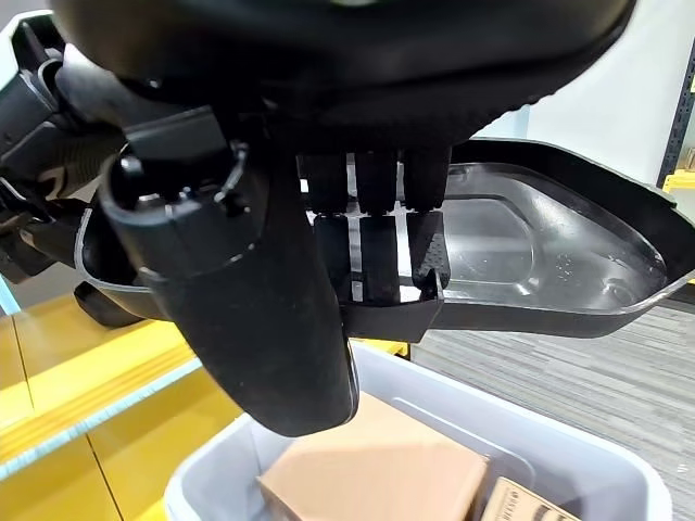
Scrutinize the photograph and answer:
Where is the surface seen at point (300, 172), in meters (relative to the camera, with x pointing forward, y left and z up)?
(0.105, 0.015, 0.031)

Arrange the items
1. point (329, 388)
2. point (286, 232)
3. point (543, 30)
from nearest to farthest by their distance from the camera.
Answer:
point (543, 30) < point (286, 232) < point (329, 388)

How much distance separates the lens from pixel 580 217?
0.184 meters

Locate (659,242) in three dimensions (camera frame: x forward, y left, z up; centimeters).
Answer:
(16.5, -15.8, 1.3)

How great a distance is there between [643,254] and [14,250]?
37.9 centimetres

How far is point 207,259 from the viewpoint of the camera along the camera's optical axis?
5.8 centimetres

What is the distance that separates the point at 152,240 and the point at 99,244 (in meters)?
0.114

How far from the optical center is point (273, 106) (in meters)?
0.054

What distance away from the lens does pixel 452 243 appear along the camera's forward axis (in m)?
0.167

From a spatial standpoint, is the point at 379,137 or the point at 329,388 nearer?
the point at 379,137

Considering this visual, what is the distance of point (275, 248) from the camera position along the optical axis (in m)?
0.063

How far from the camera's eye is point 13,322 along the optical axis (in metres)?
0.686

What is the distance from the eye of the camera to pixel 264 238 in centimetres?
6.1

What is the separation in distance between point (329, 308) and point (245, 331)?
0.021 meters

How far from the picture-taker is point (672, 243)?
0.525 ft

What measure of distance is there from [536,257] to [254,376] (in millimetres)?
145

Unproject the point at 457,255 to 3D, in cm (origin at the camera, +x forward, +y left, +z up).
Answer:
(16.1, -5.4, 0.6)

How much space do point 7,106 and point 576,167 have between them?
1.032ft

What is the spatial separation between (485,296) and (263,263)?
0.111 metres

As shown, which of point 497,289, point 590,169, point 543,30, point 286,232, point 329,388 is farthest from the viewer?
point 590,169

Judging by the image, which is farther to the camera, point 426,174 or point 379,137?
point 426,174

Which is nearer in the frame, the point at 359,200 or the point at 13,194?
the point at 359,200

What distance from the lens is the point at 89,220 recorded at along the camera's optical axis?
0.144 metres
